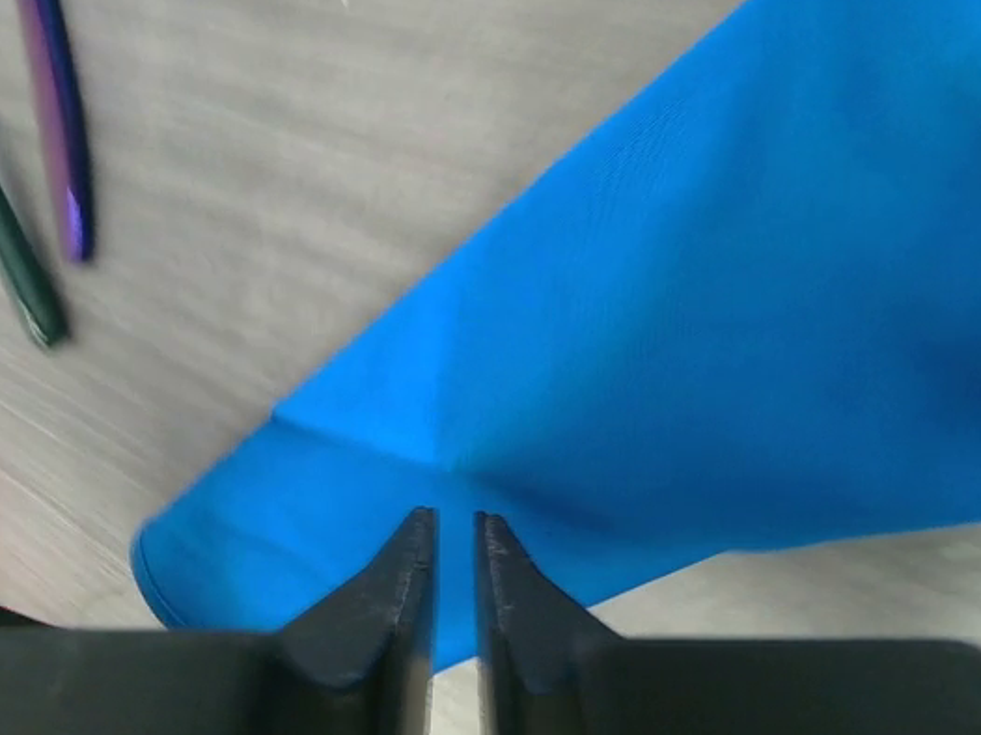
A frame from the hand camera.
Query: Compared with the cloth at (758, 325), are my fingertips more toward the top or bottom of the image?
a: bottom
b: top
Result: a: bottom
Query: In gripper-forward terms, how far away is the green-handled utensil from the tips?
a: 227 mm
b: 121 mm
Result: b: 121 mm
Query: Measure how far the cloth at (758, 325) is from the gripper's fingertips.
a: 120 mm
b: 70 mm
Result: b: 70 mm
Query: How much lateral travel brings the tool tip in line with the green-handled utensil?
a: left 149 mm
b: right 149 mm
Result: a: left 149 mm
